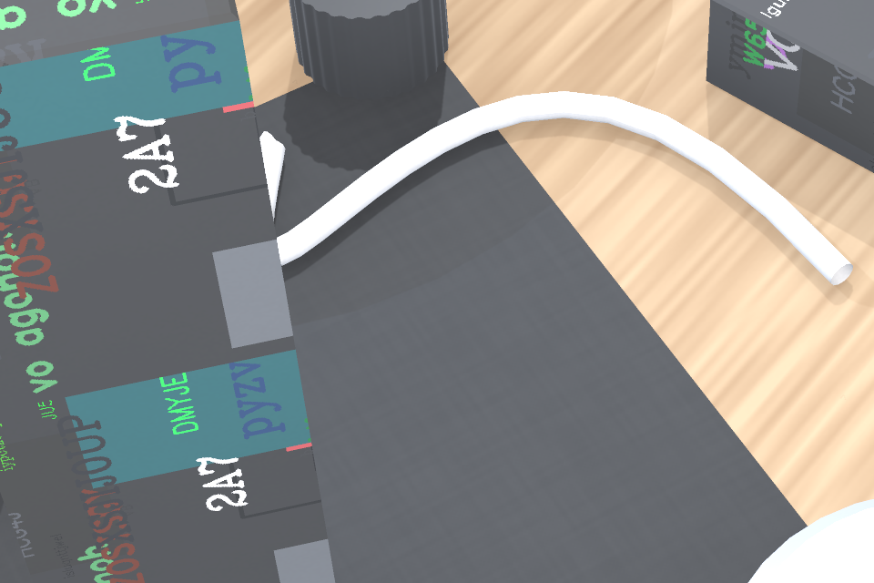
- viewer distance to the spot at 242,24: 573 mm
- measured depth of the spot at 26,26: 285 mm
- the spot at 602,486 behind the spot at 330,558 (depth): 104 mm
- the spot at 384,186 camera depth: 534 mm
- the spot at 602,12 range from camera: 569 mm
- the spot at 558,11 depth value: 570 mm
